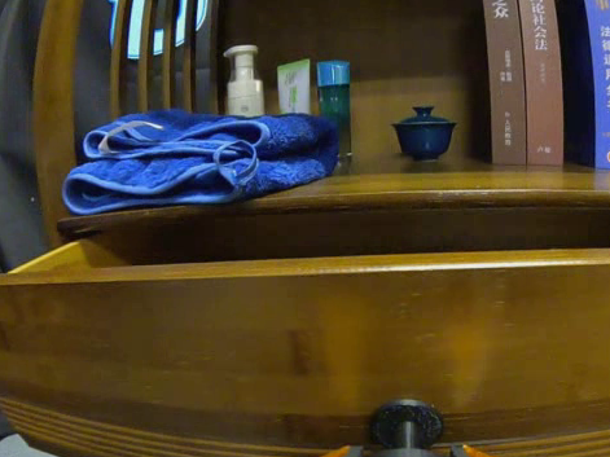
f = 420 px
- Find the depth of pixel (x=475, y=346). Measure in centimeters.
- 12.2 cm, roughly.
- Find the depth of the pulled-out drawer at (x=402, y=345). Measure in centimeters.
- 12.8 cm, roughly.
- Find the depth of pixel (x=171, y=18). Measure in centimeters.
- 43.4 cm, roughly.
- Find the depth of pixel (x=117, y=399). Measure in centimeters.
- 15.9 cm, roughly.
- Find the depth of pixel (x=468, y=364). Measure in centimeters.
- 12.4 cm, roughly.
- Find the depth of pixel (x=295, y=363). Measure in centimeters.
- 13.7 cm, roughly.
